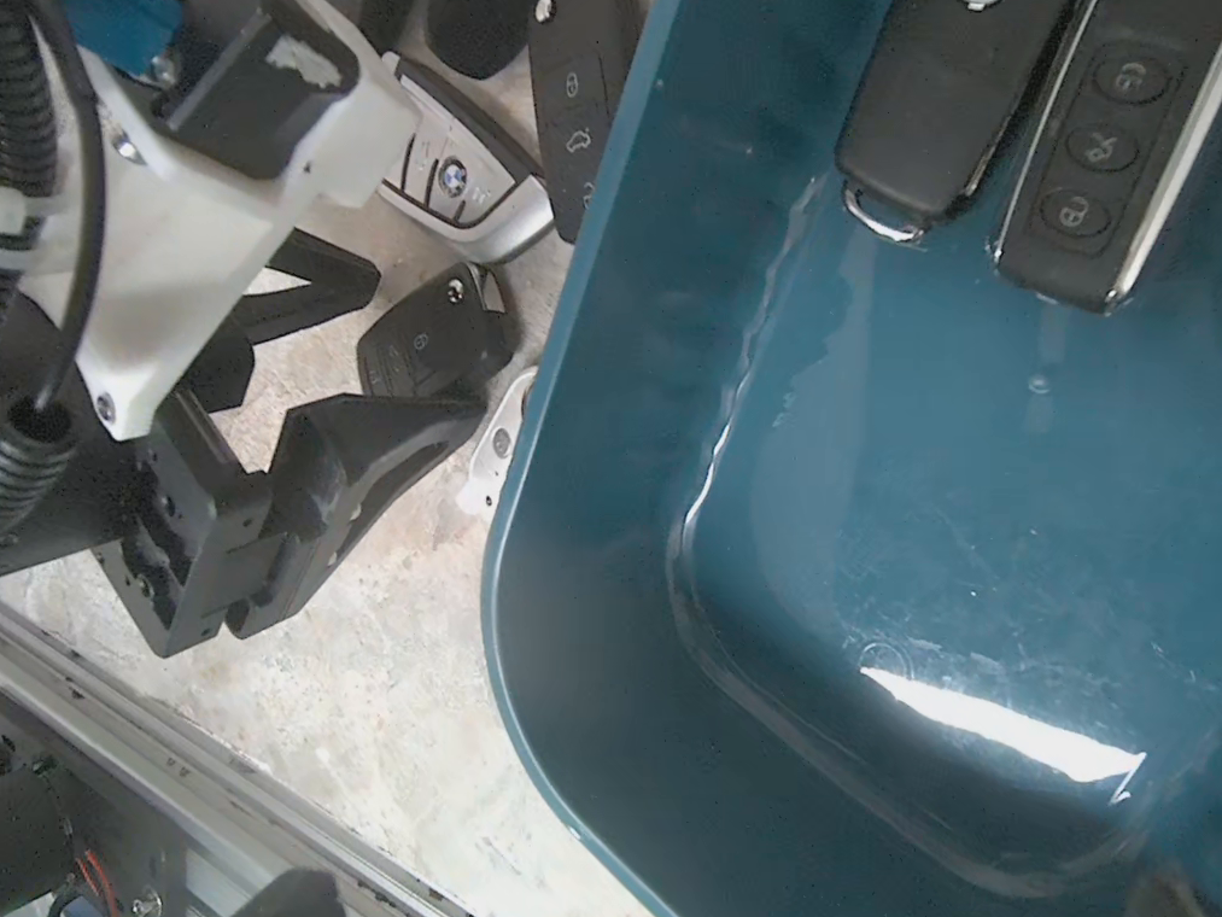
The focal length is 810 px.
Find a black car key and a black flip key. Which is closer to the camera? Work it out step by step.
Black car key: pixel (1164, 24), depth ≈ 14.9 cm
Black flip key: pixel (585, 15), depth ≈ 21.8 cm
Comparison: 14.9 < 21.8
Answer: black car key
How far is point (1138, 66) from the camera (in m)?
0.150
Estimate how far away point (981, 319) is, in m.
0.190
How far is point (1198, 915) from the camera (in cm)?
8.2
